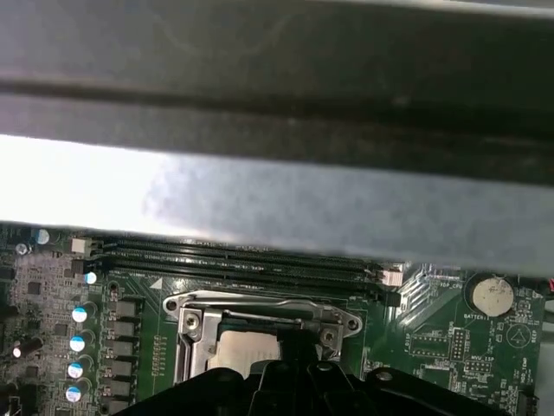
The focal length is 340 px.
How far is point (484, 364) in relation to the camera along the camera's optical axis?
17.6cm

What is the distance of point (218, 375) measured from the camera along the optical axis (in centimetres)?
10.7

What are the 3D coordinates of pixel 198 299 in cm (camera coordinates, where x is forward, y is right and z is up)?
(17.8, -4.1, -4.5)

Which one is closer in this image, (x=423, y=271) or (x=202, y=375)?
(x=202, y=375)

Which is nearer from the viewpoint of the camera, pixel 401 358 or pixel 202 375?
pixel 202 375

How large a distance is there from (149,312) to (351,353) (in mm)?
108

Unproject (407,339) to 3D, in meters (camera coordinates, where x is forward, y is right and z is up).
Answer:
(0.177, 0.068, -0.066)

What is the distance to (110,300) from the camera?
0.596 feet

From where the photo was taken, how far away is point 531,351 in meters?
0.175

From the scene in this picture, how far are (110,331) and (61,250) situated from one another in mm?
51

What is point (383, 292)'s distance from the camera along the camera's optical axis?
6.69 inches

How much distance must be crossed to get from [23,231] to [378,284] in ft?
0.619

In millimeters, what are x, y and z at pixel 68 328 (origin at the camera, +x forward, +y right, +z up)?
(183, -113, -63)

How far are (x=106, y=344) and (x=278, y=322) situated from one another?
0.306 ft

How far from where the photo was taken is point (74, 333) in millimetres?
183

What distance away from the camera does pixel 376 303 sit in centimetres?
17.7

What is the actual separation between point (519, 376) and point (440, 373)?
1.61 inches

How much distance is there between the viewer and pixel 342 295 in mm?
176

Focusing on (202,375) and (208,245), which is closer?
(202,375)

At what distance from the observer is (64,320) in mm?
183

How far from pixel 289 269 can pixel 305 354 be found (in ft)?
0.169
